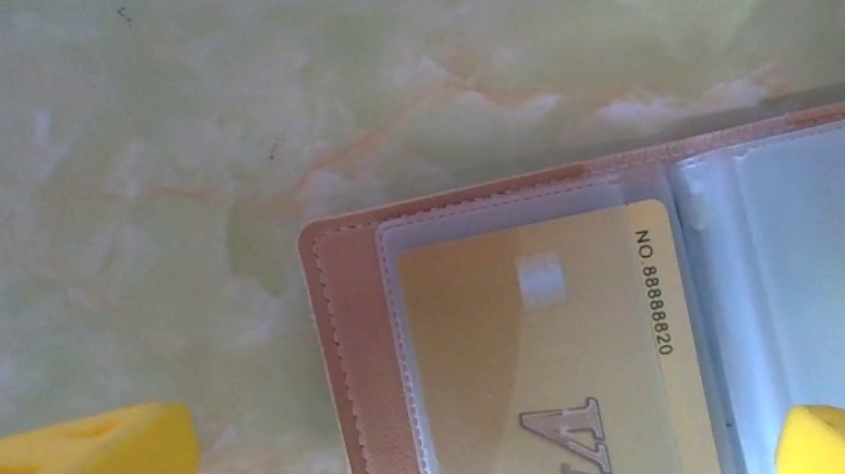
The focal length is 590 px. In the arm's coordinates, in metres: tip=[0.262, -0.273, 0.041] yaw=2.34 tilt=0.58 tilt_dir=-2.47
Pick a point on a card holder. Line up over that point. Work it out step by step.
Card holder: pixel (446, 295)
Where the gripper would land: (478, 369)
Gap right in the image ≈ -0.007 m
Gap up in the image ≈ 0.015 m
Image right, in the arm's axes = (cos(yaw), sin(yaw)) = (cos(2.34), sin(2.34)) = (-0.696, 0.718)
Image up, in the arm's axes = (-sin(yaw), cos(yaw)) = (-0.718, -0.696)
Move = gap right × image right + gap up × image up = -0.007 × (-0.696, 0.718) + 0.015 × (-0.718, -0.696) = (-0.006, -0.015) m
Goal = tip + move = (0.262, -0.273) + (-0.006, -0.015) = (0.256, -0.288) m
Distance to move = √((-0.006)² + (-0.015)²) = 0.016 m
Already lined up (within 0.02 m)? 0.016 < 0.02, so yes
